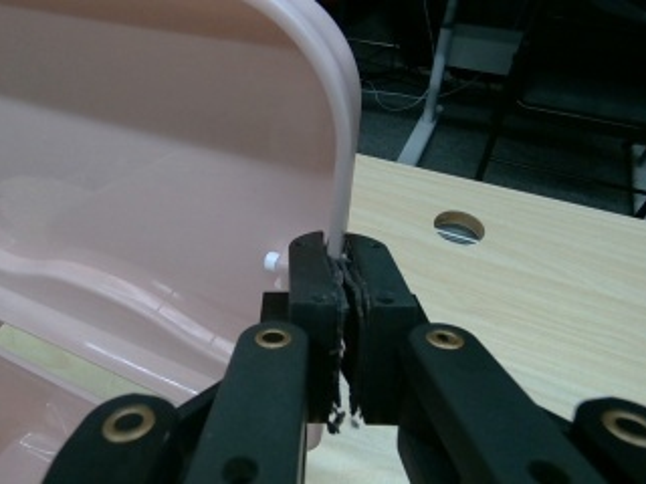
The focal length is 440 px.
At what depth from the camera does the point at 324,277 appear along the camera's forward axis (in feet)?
0.281

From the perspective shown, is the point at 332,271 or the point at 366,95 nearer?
the point at 332,271

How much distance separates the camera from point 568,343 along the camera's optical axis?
1.183 feet

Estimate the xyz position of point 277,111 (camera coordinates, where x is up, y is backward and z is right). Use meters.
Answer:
(0.035, -0.116, -0.012)

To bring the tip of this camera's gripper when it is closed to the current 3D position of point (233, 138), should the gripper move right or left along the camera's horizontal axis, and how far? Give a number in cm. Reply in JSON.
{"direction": "left", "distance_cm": 2.9}

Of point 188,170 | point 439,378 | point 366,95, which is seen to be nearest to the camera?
point 439,378

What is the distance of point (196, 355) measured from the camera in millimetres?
182

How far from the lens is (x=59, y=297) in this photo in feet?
0.648

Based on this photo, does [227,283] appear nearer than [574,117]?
Yes

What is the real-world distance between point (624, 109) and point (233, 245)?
47.86 inches

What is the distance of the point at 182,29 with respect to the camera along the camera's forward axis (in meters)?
0.113

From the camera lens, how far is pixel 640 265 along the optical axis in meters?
0.425

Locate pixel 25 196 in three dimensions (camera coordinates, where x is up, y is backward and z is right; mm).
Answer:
(20, -185, -131)

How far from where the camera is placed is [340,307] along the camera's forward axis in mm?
79

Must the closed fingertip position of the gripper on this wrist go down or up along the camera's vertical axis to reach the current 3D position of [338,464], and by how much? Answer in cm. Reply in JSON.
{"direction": "down", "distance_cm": 14.0}

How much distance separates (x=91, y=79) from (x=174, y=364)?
117 millimetres

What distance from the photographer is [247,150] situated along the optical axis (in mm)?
131

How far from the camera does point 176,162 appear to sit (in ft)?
0.493

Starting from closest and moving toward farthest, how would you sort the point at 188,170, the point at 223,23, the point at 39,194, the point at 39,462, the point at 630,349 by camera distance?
the point at 223,23 < the point at 188,170 < the point at 39,194 < the point at 39,462 < the point at 630,349

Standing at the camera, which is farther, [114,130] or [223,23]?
[114,130]

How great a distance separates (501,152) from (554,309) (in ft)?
4.637

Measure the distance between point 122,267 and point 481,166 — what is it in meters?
1.268

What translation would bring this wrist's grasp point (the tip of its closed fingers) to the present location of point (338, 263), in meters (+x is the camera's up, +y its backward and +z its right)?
(0.002, 0.016, 0.001)

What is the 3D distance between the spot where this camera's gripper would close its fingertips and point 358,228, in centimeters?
33.7

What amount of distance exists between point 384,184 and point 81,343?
373mm

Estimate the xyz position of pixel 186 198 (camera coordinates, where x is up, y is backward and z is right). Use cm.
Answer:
(1.6, -15.9, -5.0)

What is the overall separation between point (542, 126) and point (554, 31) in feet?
2.649
